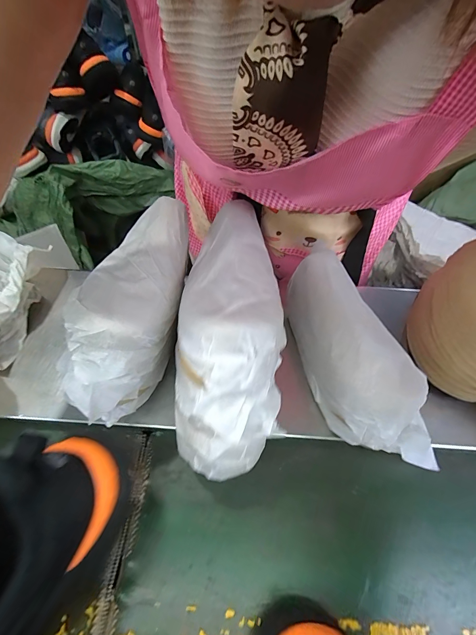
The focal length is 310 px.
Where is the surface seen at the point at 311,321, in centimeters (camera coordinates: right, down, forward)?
(8.5, 0.4, 35.9)

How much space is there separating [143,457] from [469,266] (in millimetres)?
462

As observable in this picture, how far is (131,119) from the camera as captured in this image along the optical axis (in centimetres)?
92.7

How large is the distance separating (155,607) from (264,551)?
11.2cm

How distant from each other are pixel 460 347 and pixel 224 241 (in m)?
0.288

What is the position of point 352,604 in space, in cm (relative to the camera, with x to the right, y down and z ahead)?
(11.0, 27.4, 29.6)

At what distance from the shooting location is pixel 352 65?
0.175m

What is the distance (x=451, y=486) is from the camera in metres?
0.353

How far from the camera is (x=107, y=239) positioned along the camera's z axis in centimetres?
101.2

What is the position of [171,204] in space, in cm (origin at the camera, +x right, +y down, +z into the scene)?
(-7.7, -13.1, 35.9)

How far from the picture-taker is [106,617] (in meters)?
0.288

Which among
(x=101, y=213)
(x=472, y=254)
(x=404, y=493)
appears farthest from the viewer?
(x=101, y=213)

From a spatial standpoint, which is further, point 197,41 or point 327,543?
point 327,543

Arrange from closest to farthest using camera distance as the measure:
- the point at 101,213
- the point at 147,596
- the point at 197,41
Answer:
the point at 197,41
the point at 147,596
the point at 101,213

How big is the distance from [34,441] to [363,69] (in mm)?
309

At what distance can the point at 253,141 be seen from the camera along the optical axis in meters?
0.203

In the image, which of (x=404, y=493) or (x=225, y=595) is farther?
(x=404, y=493)

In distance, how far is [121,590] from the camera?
0.298 metres

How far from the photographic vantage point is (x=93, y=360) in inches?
11.01

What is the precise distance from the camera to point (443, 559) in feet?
1.028

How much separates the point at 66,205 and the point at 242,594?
35.52 inches

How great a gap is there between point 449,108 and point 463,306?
0.270 metres
